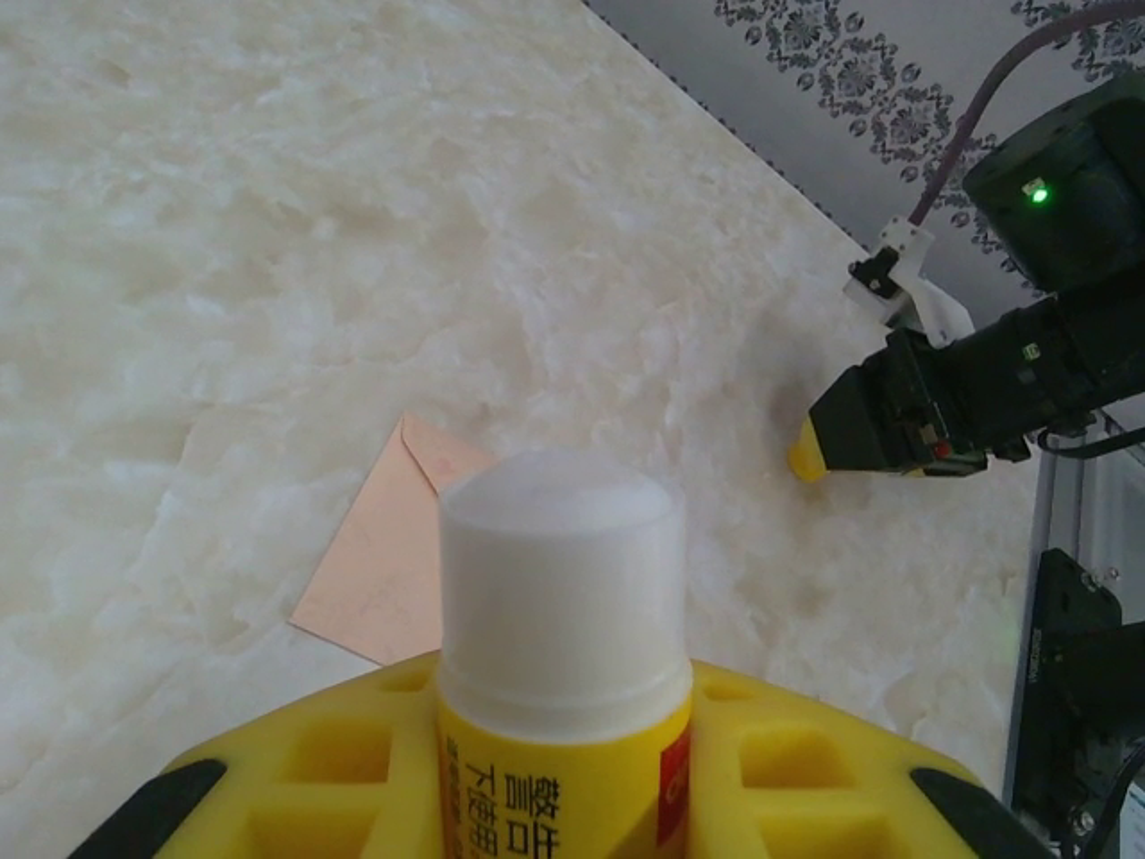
Edge to edge, how wide is the white cap? Measure in centimeters. 2.2
Tell me: the envelope or the white cap, which is nearer the camera? white cap
What's the length of the vector from the envelope seen at (371,600) to the white cap seen at (562,541)? Measure in centimeters. 25.8
